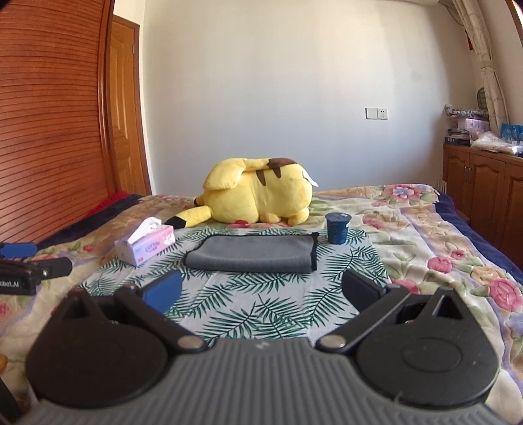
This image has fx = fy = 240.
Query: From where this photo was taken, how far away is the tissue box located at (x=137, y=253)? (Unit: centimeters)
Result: The depth is 52.6 cm.
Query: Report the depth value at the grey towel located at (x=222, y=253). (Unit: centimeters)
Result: 56.2 cm or so.
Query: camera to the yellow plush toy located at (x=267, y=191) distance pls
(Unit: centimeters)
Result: That's 79.8 cm.
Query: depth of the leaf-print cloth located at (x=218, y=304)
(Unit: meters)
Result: I'd estimate 0.395 m.
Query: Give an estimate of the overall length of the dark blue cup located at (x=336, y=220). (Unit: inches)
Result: Maybe 3.2 in.
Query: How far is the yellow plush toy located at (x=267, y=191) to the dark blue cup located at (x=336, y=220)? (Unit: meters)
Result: 0.295 m or so.
